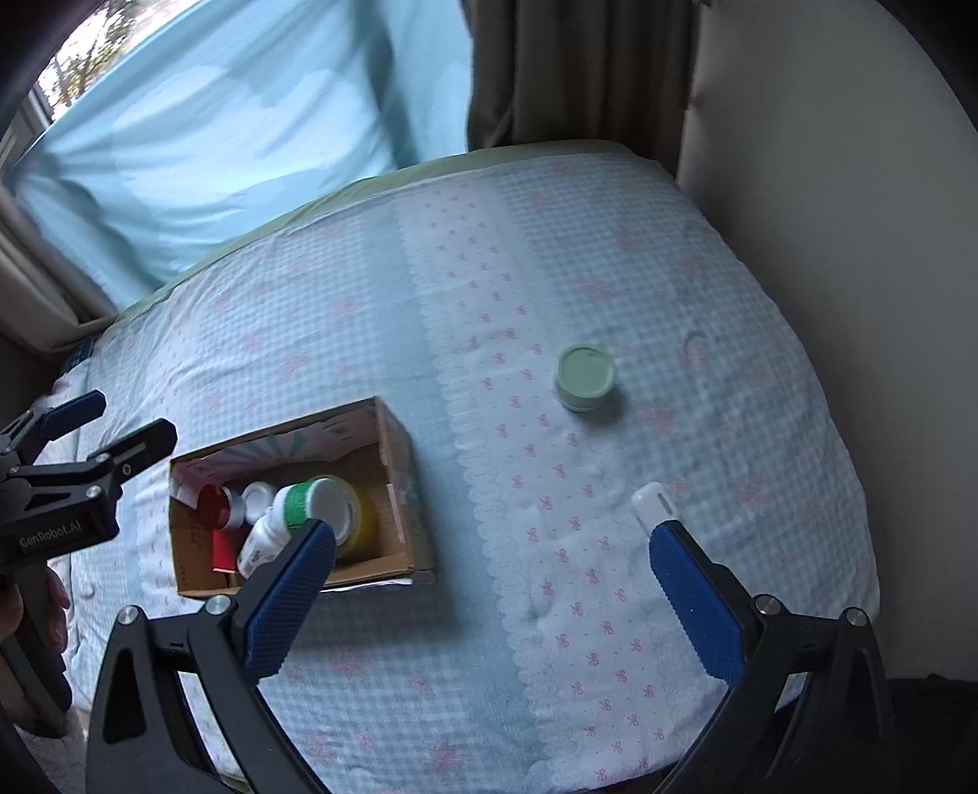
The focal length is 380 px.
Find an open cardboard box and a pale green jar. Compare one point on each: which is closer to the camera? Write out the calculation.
Open cardboard box: pixel (404, 483), depth ≈ 34.9 cm
Pale green jar: pixel (585, 377), depth ≈ 39.9 cm
Compare the depths: 34.9 < 39.9
Closer: open cardboard box
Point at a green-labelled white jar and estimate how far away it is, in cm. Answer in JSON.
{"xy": [309, 498], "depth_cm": 31.7}
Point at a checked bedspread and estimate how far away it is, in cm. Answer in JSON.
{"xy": [489, 294], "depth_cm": 49.0}
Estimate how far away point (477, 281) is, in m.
0.500
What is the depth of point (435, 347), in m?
0.470
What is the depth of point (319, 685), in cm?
32.9
